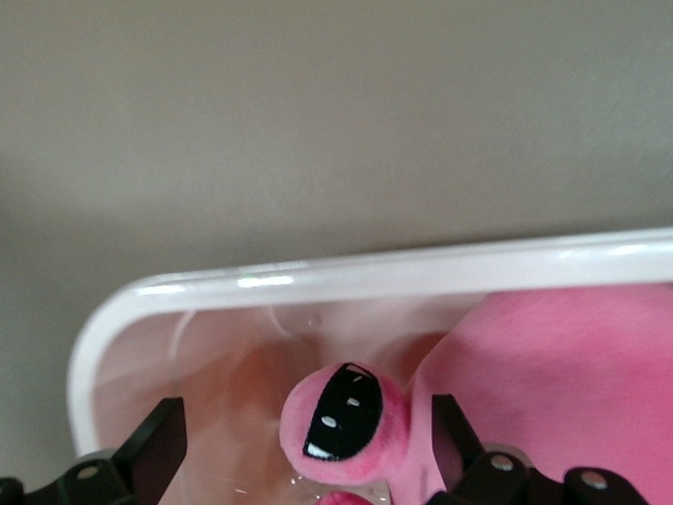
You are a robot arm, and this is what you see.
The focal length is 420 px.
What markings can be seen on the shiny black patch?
Small white highlight shapes
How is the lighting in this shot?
Soft and somewhat dim, with bright glints on the rim
Who is nearer to the camera, the spot at [98, 167] or the hot-pink plush toy @ [553, 390]?
the hot-pink plush toy @ [553, 390]
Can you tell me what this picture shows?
A pink plush toy with a shiny black patch sits in a white-rimmed plastic tub on a grey surface, with black gripper fingers at the bottom edge.
